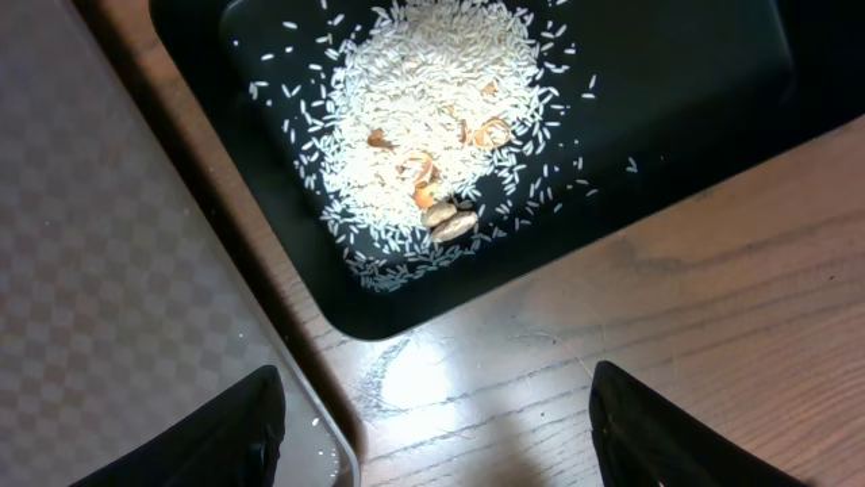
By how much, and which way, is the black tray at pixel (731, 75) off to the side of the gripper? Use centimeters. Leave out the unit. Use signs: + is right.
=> 15.1
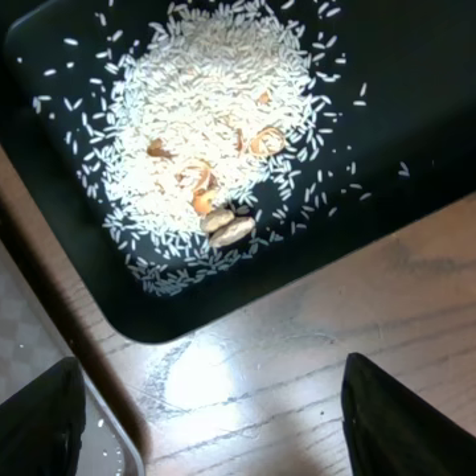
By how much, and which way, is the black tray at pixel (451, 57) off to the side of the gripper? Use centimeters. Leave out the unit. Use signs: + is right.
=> 12.5
